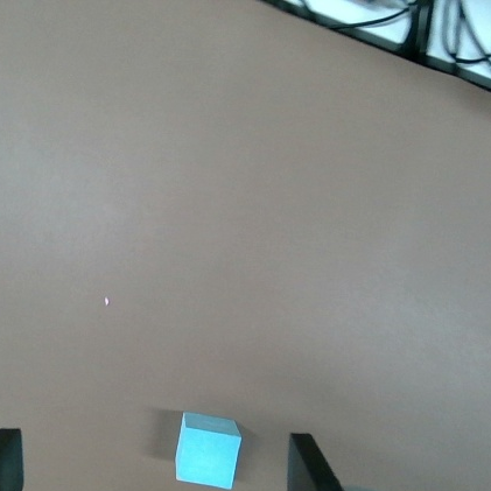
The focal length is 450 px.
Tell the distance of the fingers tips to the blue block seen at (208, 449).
approx 342mm
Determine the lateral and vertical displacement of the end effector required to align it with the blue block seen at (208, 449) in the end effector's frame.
35mm right, 142mm down
